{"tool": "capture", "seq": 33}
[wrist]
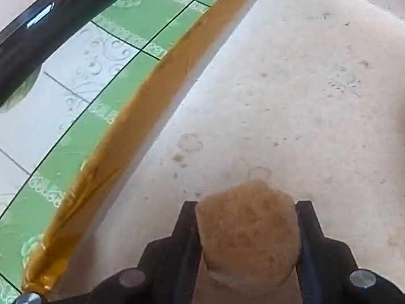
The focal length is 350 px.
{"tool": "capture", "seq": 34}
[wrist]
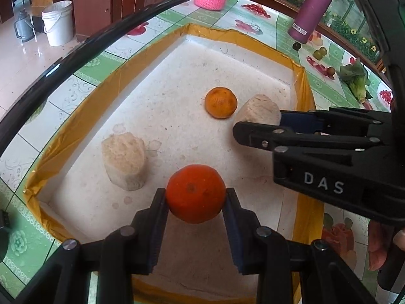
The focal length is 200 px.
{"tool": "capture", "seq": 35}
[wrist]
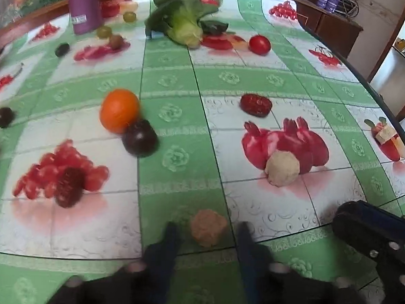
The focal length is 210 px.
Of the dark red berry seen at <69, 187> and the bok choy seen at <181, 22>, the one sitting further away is the bok choy.
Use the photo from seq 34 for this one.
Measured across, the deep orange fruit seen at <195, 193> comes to 0.034 metres.
